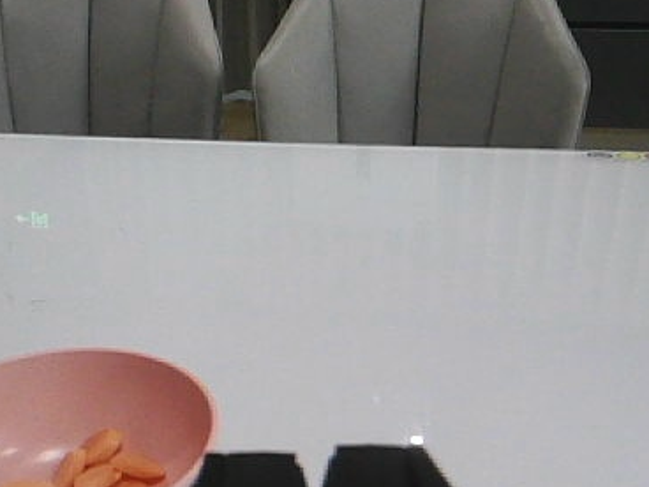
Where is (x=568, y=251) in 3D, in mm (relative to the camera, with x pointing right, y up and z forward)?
(181, -6, 646)

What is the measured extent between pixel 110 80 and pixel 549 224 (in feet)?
2.482

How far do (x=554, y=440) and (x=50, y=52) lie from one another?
100.5 cm

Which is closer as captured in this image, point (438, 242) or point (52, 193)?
point (438, 242)

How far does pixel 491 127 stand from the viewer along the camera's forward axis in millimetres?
1166

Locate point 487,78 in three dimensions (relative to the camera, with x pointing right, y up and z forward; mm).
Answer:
(215, 217, 1160)

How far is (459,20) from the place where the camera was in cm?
116.9

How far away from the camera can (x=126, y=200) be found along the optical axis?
2.492 feet

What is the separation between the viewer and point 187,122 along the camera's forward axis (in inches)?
46.63

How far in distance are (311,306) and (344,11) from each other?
701 millimetres

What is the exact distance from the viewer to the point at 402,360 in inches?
19.81

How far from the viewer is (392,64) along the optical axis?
119.1 cm

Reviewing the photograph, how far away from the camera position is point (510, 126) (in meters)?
1.145

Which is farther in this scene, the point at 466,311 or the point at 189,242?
the point at 189,242

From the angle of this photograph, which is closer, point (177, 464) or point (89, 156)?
point (177, 464)

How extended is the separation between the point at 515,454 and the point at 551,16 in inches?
32.31

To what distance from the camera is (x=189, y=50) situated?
1.163 meters

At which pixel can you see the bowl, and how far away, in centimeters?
[44,477], 38.6 centimeters
